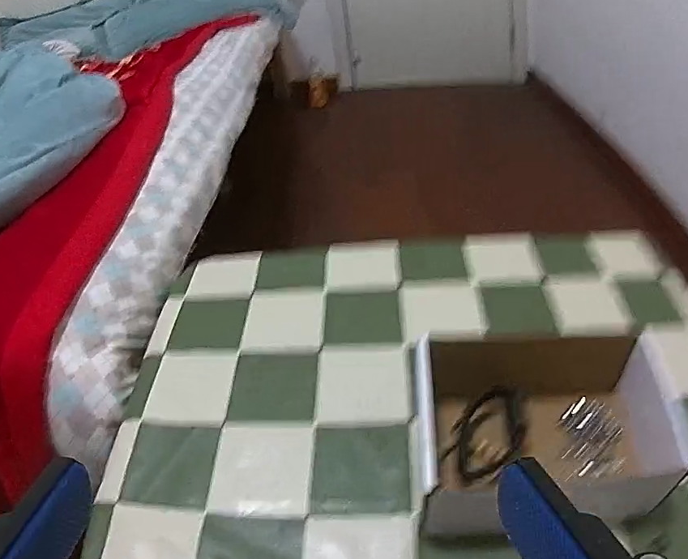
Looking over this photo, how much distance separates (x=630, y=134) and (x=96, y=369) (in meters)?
1.638

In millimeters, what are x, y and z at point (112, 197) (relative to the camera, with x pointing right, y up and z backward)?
(-318, 119, -631)

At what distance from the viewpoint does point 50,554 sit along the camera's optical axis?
0.074 m

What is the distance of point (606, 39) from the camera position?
1407 mm

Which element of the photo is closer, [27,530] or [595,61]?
[27,530]

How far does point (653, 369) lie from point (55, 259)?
0.603m

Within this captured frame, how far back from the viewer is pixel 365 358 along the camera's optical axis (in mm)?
427

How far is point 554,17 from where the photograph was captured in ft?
5.832

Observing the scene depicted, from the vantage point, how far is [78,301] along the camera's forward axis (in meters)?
0.474

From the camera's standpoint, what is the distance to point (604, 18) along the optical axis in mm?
1374

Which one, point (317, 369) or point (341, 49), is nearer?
point (317, 369)

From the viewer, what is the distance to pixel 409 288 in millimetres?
491

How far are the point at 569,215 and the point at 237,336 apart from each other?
1.194m

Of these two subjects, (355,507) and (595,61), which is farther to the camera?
(595,61)

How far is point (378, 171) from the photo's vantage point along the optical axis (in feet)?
5.285

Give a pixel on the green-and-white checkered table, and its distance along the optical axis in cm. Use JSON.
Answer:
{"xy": [288, 543], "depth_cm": 30.1}

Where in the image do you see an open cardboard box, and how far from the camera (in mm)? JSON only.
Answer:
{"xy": [651, 404], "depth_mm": 303}

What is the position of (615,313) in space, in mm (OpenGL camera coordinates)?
(270, -28, -440)

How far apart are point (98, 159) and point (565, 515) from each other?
818 mm

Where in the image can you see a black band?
(487,428)
